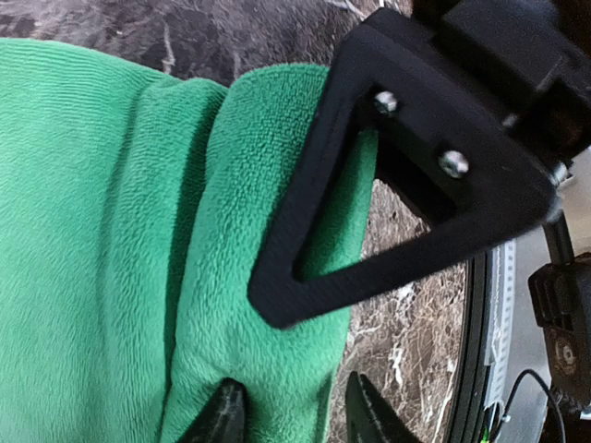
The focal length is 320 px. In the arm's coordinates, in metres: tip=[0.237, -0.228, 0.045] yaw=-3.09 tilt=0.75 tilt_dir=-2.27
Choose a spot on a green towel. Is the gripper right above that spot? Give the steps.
Green towel: at (144, 179)
Where the gripper would land: (295, 390)
Error right in the image: about -0.043 m
Error up in the image: about 0.069 m
Image right, in the arm's axes = (cos(yaw), sin(yaw)) = (cos(-3.09), sin(-3.09)) = (-0.999, -0.052)
Image up, in the arm's axes = (-sin(yaw), cos(yaw)) = (0.052, -0.999)
Move = error right * image right + error up * image up = -0.043 * (-0.999, -0.052) + 0.069 * (0.052, -0.999) = (0.047, -0.067) m
Target = tip + move = (0.237, -0.228) + (0.047, -0.067) = (0.284, -0.295) m
Length of the move = sqrt(0.047^2 + (-0.067)^2) = 0.082 m
Lined up (within 0.02 m)? 0.082 >= 0.02, so no
